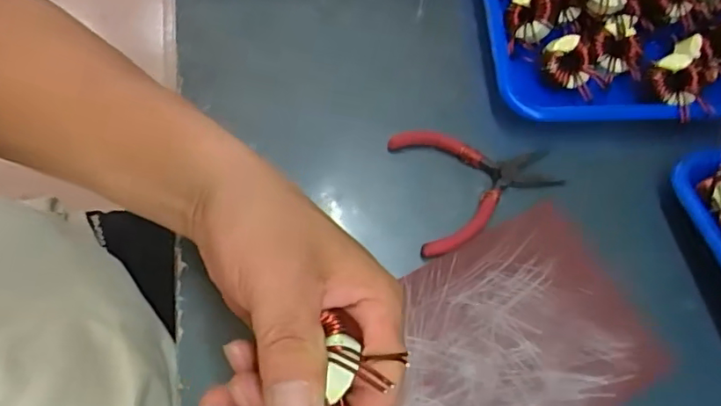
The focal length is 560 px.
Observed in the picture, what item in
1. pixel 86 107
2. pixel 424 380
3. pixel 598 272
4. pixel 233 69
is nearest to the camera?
pixel 86 107

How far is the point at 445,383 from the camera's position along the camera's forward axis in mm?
339

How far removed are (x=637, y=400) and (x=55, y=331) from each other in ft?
1.124

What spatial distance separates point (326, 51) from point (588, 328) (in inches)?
11.04

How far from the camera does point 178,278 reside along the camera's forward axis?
0.354 m

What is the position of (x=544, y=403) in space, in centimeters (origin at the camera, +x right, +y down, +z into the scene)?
(11.2, 12.2, 33.9)

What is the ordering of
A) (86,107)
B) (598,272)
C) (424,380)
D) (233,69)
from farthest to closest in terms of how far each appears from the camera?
(233,69)
(598,272)
(424,380)
(86,107)

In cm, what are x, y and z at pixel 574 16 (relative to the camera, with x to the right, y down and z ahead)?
(17.5, -15.3, 45.6)

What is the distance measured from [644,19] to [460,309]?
0.930ft

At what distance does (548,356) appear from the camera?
13.82 inches

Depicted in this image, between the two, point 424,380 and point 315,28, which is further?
point 315,28

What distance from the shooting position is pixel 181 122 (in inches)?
11.01

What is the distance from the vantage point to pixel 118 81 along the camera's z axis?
300mm

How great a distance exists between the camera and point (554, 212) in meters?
0.397

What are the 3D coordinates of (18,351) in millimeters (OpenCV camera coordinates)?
(-172, 75, 279)

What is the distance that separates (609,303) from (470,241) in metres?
0.100

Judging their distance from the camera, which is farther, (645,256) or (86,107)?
(645,256)

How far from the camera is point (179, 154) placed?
27.0 centimetres

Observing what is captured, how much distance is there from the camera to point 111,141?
288mm

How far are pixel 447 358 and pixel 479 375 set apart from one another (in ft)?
0.073

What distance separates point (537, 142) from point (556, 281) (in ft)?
0.347

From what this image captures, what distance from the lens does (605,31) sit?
1.441ft
